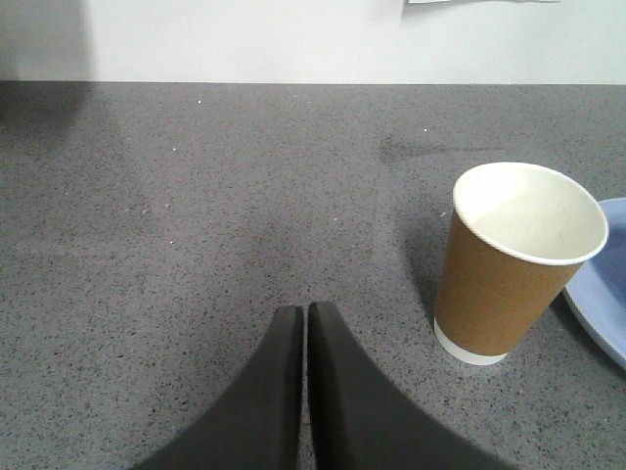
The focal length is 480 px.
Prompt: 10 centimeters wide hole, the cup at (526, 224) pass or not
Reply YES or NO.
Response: YES

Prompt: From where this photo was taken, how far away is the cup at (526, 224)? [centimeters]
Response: 33.1 centimeters

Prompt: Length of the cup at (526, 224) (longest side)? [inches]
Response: 5.4 inches

